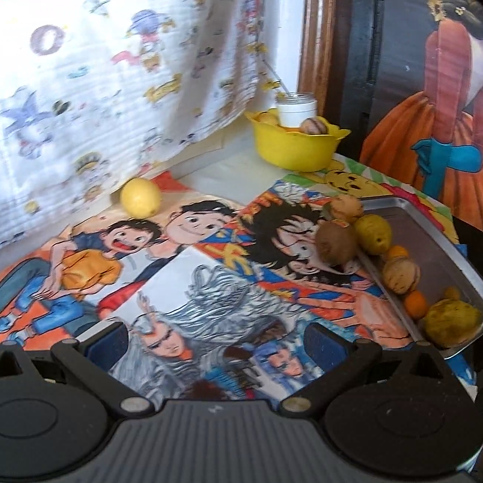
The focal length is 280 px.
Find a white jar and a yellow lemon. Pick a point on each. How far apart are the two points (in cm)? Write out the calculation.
White jar: pixel (297, 106), depth ≈ 44.7 cm
Yellow lemon: pixel (140, 195), depth ≈ 35.1 cm
Gap in the image plane ≈ 32.5 cm
Depth gap = 44.7 - 35.1 = 9.6 cm
Straight-line distance = sqrt(gap in the image plane^2 + depth gap^2) = sqrt(32.5^2 + 9.6^2) = 33.9 cm
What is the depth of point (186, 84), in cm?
34.5
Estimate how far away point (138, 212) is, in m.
0.358
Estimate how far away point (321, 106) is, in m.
0.577
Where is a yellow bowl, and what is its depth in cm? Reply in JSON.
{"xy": [297, 151], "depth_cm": 47.8}
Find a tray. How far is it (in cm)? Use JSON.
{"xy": [443, 267], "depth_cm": 31.2}
